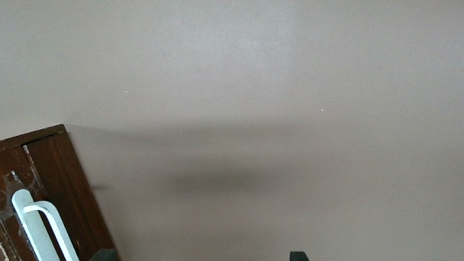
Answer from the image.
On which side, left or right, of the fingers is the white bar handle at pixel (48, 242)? Left.
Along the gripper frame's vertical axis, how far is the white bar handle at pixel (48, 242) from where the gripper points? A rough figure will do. Down: 11 cm.
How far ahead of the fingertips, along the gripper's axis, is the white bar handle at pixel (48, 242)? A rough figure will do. 21 cm.
